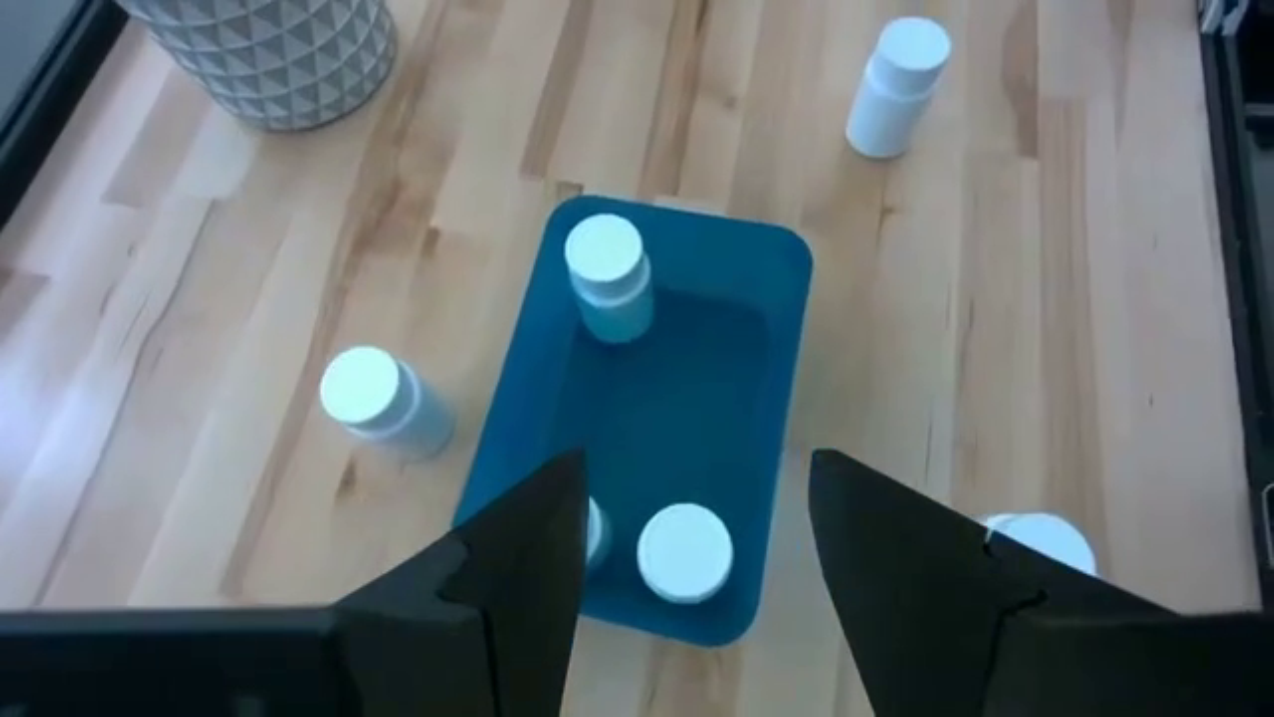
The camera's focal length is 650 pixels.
If the bottle at (912, 46) were picked up and set down at the white cap at (683, 544), which way would it have moved across the image: left or right?
left

if the fingers only open to 0.8 inches, is the white cap at (683, 544) narrow enough for them? (yes/no)
No

Considering only the image's vertical axis, to reach the bottle at (912, 46), which way does the white cap at (683, 544) need to move?
up

